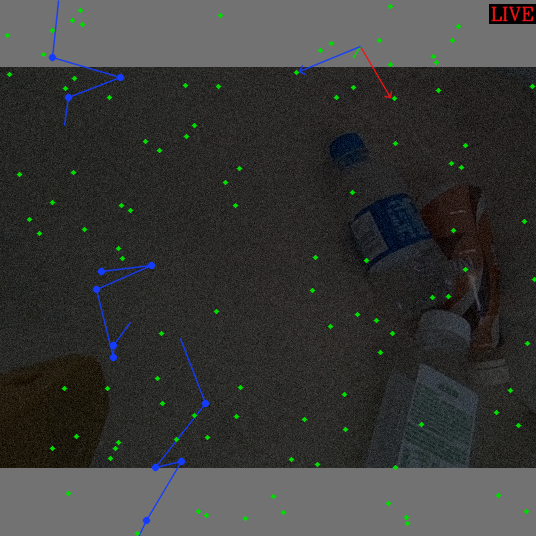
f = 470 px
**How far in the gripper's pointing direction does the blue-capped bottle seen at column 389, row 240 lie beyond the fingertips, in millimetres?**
roughly 232 millimeters

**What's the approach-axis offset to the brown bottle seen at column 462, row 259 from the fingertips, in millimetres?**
roughly 248 millimeters

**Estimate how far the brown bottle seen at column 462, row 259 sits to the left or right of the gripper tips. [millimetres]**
right: 103 millimeters

